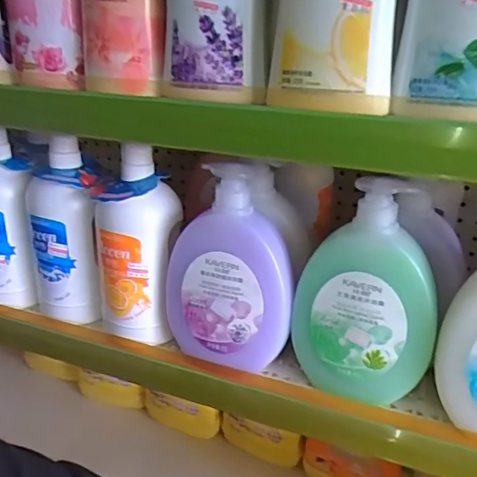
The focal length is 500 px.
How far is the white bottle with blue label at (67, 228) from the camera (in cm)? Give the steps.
Edges: (59, 133), (65, 321)
True size ≈ 22.0 cm
Size in the image = √((65 - 59)² + (321 - 133)²) = 188 px
Depth = focal length × true size / size in the image = 500 × 22.0 / 188 = 58.5 cm
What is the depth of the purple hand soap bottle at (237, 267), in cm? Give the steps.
Edges: (244, 164), (222, 365)
True size ≈ 21.5 cm
Size in the image = √((244 - 222)² + (365 - 164)²) = 202 px
Depth = focal length × true size / size in the image = 500 × 21.5 / 202 = 53.2 cm
